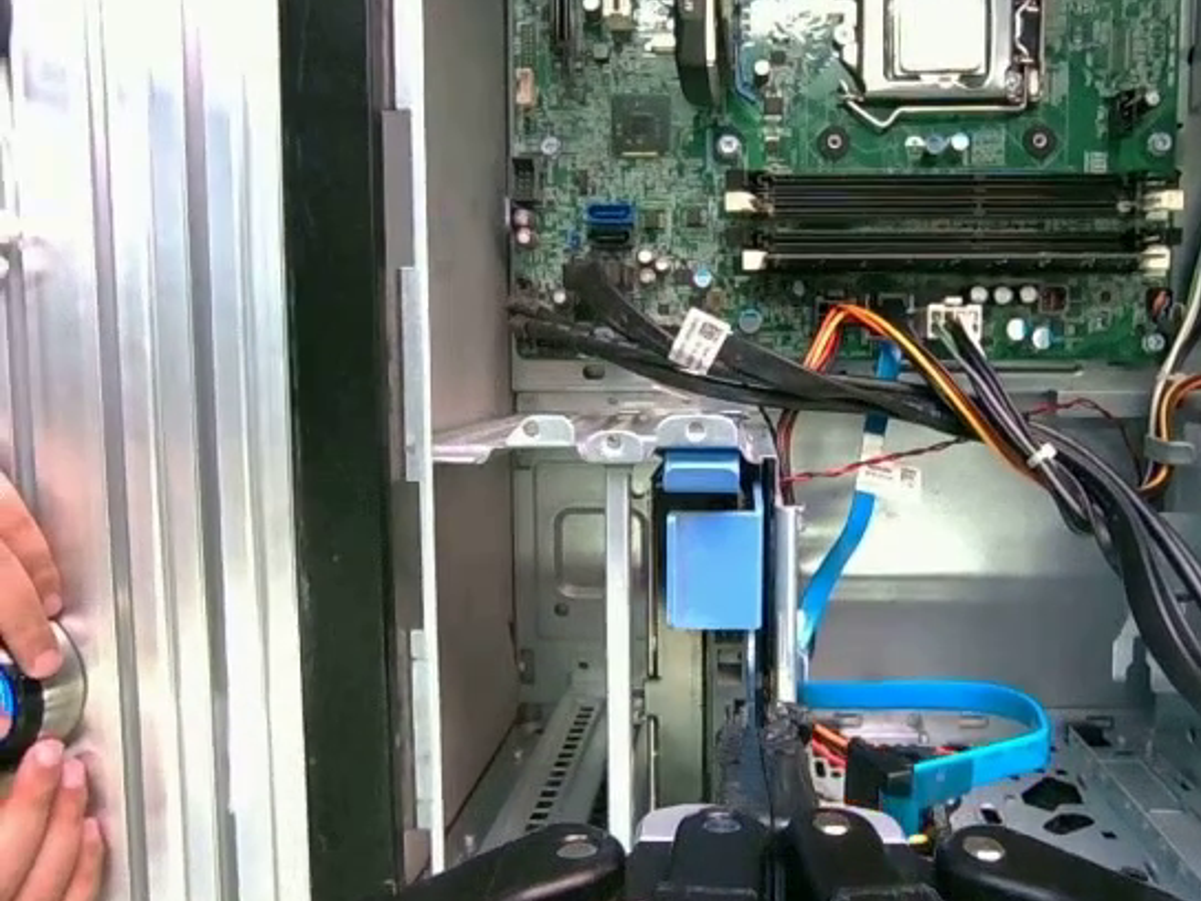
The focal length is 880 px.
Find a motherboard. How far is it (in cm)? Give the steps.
Location: (802, 96)
Edges: (513, 122), (1177, 122)
Size in pixels = 1177 - 513 = 664 px
Real size ≈ 24.3 cm
Depth = focal length × real size / size in pixels = 880 × 24.3 / 664 = 32.2 cm
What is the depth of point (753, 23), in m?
0.319
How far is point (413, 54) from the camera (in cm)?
17.6
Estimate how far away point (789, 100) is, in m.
0.320
